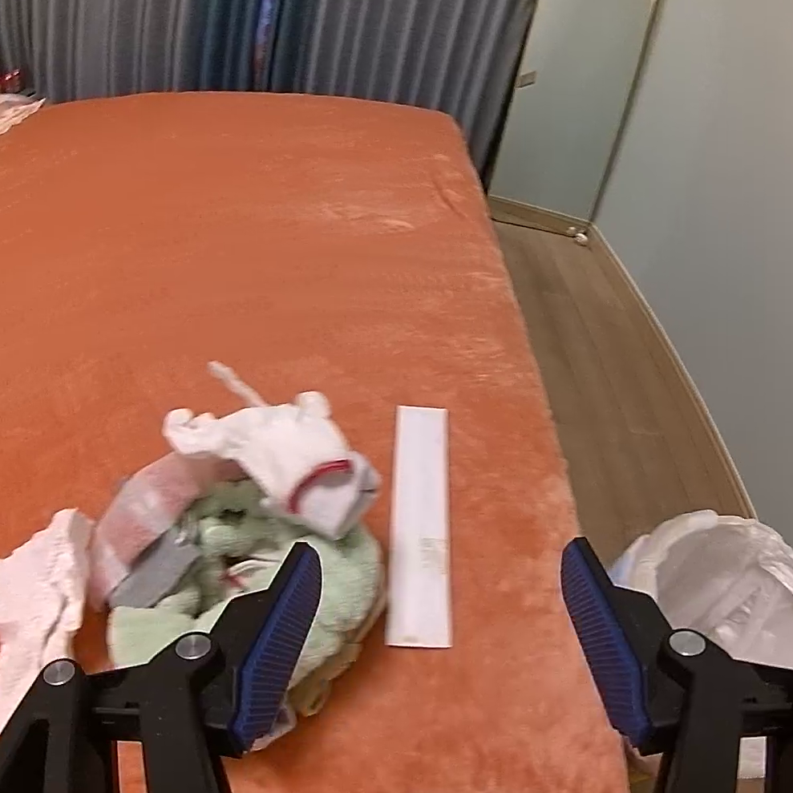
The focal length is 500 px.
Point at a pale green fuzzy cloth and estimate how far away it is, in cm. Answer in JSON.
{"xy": [244, 564], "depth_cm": 30.1}
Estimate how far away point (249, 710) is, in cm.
6.6
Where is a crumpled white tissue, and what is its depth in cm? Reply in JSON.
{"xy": [36, 604], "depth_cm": 22.8}
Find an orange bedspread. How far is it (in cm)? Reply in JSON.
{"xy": [196, 283], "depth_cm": 52.4}
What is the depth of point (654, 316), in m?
1.57
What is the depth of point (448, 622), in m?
0.33
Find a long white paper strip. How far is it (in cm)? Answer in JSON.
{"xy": [421, 532], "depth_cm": 37.3}
